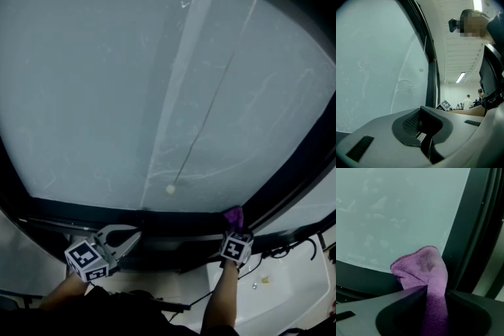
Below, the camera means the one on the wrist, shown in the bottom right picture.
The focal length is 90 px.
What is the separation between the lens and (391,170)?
0.318 feet

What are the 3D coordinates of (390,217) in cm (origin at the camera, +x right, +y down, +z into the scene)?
(-4.4, -4.9, 12.4)

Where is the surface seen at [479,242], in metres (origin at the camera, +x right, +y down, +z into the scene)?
(0.062, -0.010, 0.079)

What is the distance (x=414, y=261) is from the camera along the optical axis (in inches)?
5.35

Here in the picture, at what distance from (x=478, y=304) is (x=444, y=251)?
10.3cm

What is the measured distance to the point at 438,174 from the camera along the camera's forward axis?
4.05 inches

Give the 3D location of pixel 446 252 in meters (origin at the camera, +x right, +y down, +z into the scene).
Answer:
(0.044, 0.001, 0.138)

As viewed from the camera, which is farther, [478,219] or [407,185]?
[407,185]

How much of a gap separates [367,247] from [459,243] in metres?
0.140

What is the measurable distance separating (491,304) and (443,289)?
5.6 centimetres

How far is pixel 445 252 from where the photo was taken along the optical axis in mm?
142

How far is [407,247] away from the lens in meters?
0.144

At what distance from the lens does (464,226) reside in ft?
0.336

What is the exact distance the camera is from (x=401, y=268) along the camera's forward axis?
0.141 metres

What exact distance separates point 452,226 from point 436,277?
0.085m

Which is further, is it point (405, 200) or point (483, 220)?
point (405, 200)

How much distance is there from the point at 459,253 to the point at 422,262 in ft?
0.184

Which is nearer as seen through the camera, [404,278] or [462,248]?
[462,248]

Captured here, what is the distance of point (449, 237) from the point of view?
140 millimetres

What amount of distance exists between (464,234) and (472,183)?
0.263 ft

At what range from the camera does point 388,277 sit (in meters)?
0.157
